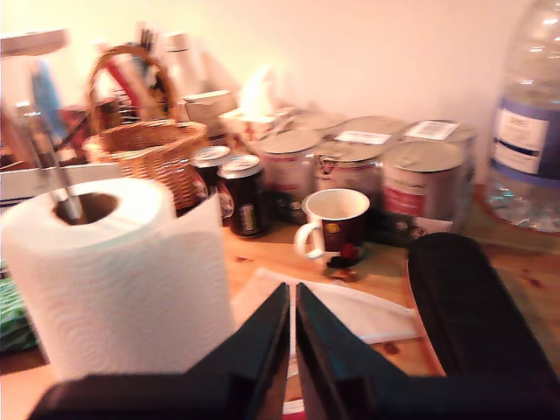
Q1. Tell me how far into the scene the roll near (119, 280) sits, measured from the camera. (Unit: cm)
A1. 20.9 cm.

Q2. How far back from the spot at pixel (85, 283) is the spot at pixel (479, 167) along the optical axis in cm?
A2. 46.5 cm.

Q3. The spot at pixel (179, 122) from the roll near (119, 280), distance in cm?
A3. 57.4 cm.

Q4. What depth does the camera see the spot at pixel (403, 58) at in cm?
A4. 64.2 cm.

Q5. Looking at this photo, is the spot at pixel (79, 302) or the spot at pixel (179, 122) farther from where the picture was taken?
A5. The spot at pixel (179, 122).

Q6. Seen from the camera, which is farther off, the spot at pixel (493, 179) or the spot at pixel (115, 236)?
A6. The spot at pixel (493, 179).

